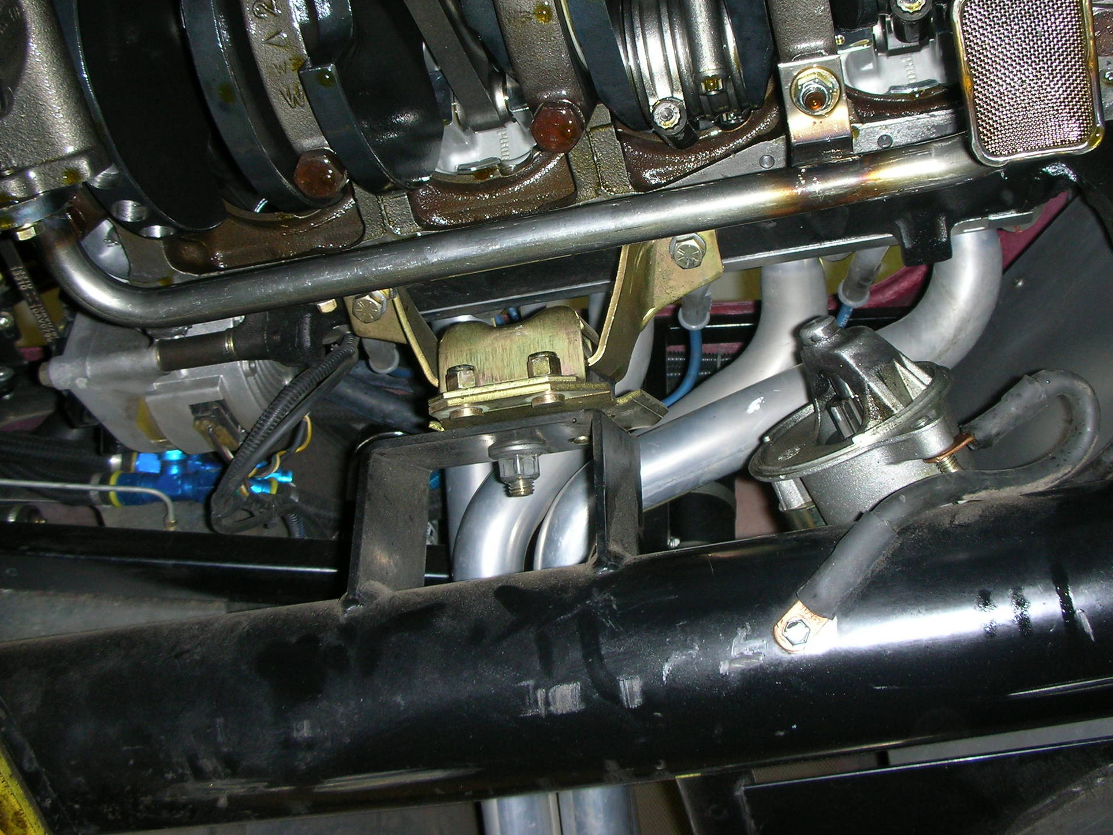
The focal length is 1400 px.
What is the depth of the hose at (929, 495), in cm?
64.5
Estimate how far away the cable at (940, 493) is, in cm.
64.5
